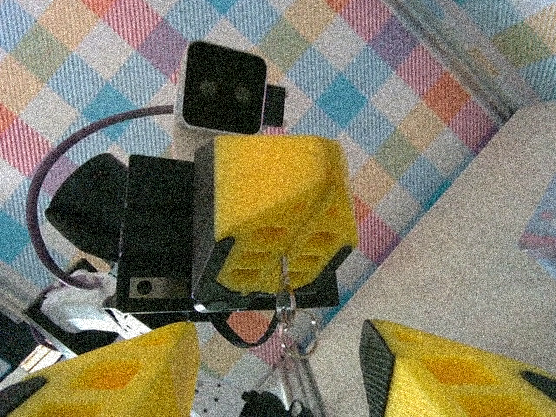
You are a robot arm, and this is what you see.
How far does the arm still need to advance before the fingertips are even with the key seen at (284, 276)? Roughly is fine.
3cm.
